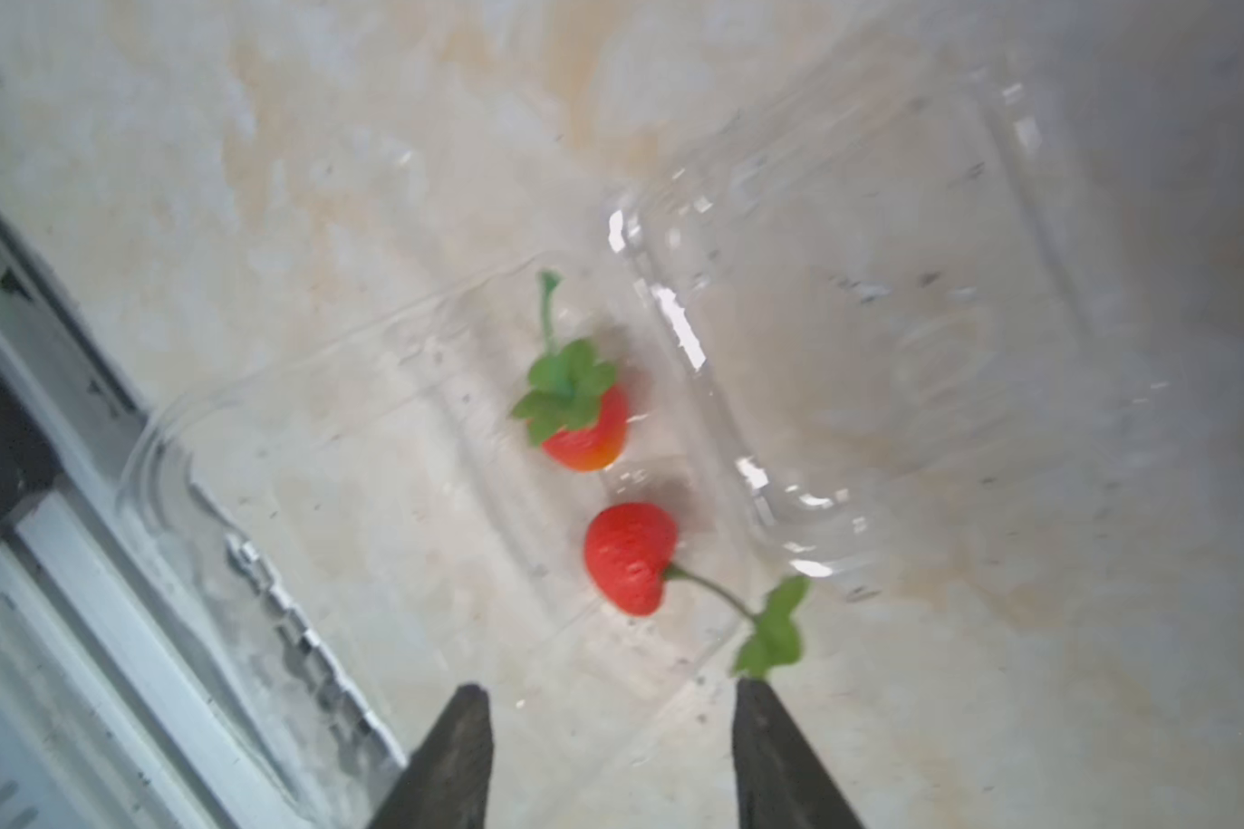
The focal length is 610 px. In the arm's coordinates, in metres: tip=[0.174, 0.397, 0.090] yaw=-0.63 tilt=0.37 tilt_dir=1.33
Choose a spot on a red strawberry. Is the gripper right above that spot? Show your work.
Red strawberry: pixel (631, 535)
Where the gripper would land: (659, 509)
Offset right in the image ≈ -0.007 m
Offset up in the image ≈ -0.005 m
Image right, in the arm's axes = (cos(yaw), sin(yaw)) = (cos(-0.63), sin(-0.63)) = (0.808, -0.589)
Image up, in the arm's axes = (-sin(yaw), cos(yaw)) = (0.589, 0.808)
Move = offset right · image right + offset up · image up = -0.007 · (0.808, -0.589) + (-0.005) · (0.589, 0.808) = (-0.009, 0.000) m
New position = tip + move = (0.174, 0.397) + (-0.009, 0.000) = (0.165, 0.397) m
Distance to move = √((-0.009)² + 0.000²) = 0.009 m
Lined up (within 0.02 m)? 0.009 < 0.02, so yes
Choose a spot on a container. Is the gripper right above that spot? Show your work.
Container: pixel (831, 317)
Where the gripper would land: (659, 509)
Offset right in the image ≈ 0.041 m
Offset up in the image ≈ 0.047 m
Image right, in the arm's axes = (cos(yaw), sin(yaw)) = (cos(-0.63), sin(-0.63)) = (0.808, -0.589)
Image up, in the arm's axes = (-sin(yaw), cos(yaw)) = (0.589, 0.808)
Move = offset right · image right + offset up · image up = 0.041 · (0.808, -0.589) + 0.047 · (0.589, 0.808) = (0.061, 0.014) m
New position = tip + move = (0.174, 0.397) + (0.061, 0.014) = (0.235, 0.411) m
Distance to move = √(0.061² + 0.014²) = 0.063 m
Lined up (within 0.02 m)? 0.063 ≥ 0.02, so no
